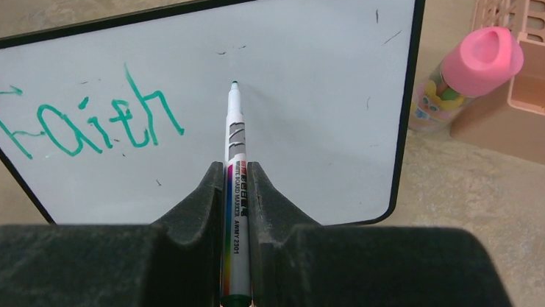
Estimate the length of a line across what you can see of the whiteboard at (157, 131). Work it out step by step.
Actual span ≈ 28.7 cm
Edge pixels: (2, 159), (410, 88)
Span in pixels = √((410 − 2)² + (159 − 88)²) = 414 px
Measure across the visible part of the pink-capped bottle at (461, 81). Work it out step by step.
Actual span ≈ 3.8 cm
Edge pixels: (444, 58), (474, 99)
Span in pixels = √((474 − 444)² + (99 − 58)²) = 51 px
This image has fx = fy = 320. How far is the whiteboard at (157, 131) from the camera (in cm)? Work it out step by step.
Depth = focal length × actual span / span in pixels = 320 × 28.7 / 414 = 22.2 cm
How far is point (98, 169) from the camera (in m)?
0.237
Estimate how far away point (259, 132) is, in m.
0.221
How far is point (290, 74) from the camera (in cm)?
19.7
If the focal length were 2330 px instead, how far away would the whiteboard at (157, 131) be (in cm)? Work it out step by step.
Depth = focal length × actual span / span in pixels = 2330 × 28.7 / 414 = 161.5 cm
